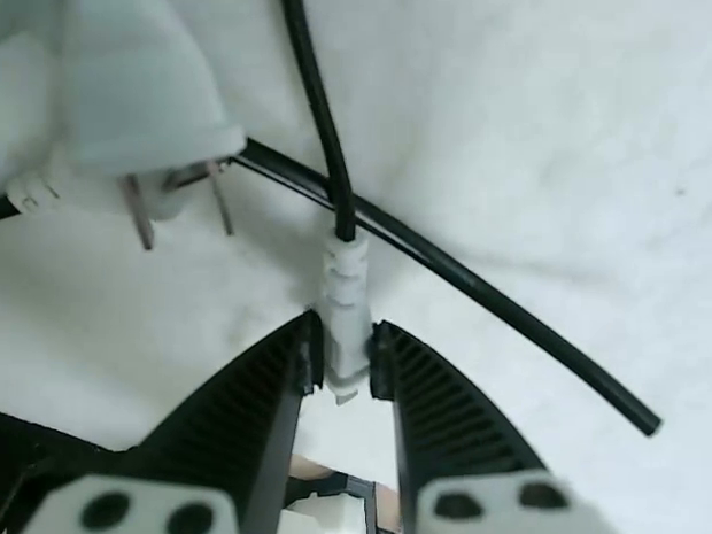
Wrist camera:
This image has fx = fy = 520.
[INFO] farther one between the spot at column 222, row 154 and the spot at column 71, row 177: The spot at column 71, row 177
[INFO] depth of the spot at column 658, row 405: 14.3 centimeters
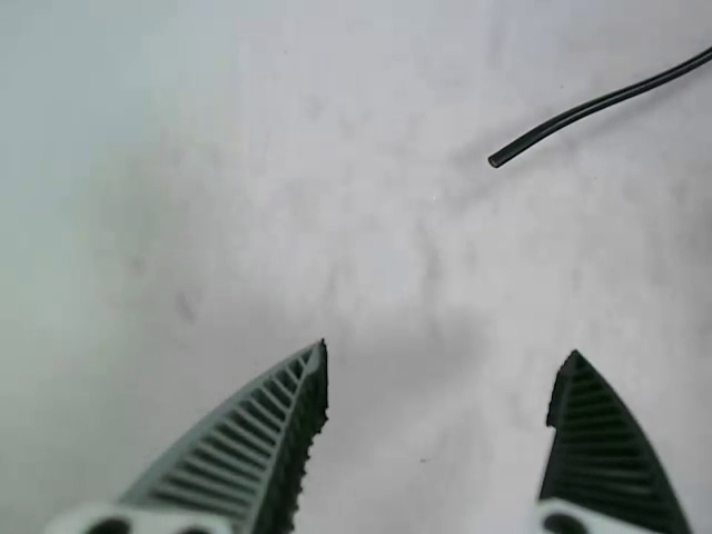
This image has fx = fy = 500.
[INFO] depth of the spot at column 61, row 78: 17.8 centimeters
